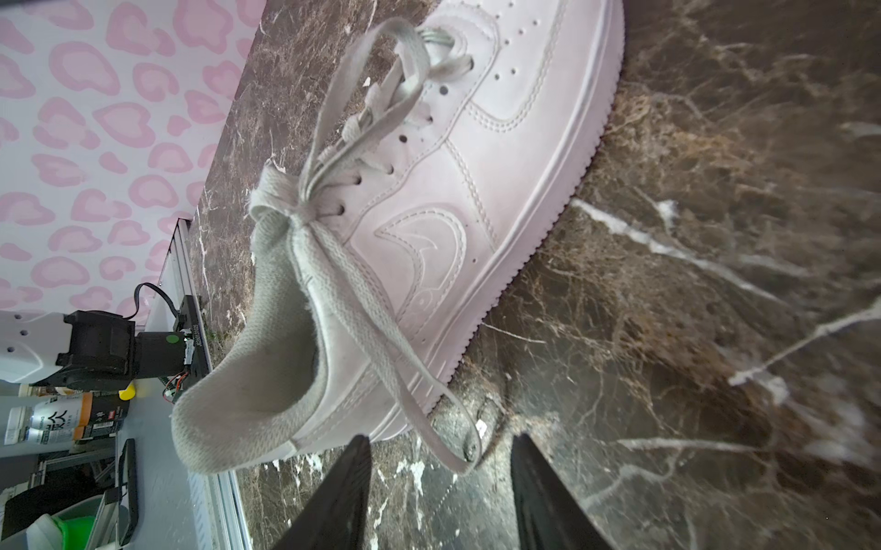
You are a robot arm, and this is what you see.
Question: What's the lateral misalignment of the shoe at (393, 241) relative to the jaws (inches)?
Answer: Something like 0.7 inches left.

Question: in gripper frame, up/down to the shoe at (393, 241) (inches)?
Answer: Estimate: 1.7 inches up.

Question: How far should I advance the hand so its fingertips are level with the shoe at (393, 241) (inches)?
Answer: Around 2.3 inches forward.

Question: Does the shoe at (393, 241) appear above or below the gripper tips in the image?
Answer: The shoe at (393, 241) appears above the gripper tips in the image.

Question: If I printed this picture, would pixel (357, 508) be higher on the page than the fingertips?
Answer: No.

